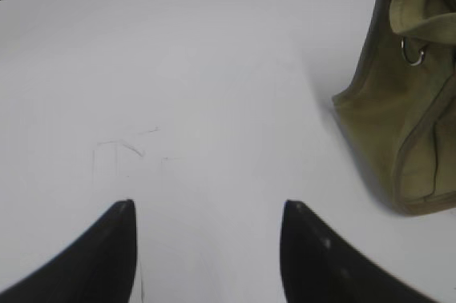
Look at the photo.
With respect to the gripper, is the bag at (400, 105) located on the left or on the right? Answer in a sentence. The lateral correction needed for the bag at (400, 105) is to the right.
How far in front of the tool tip does the bag at (400, 105) sit along the approach axis, ignoring sideways offset, in centimeters? No need to be exact. Answer in a sentence. Moving straight along its axis, the tool tip reaches the level of the bag at (400, 105) after 19 centimetres.
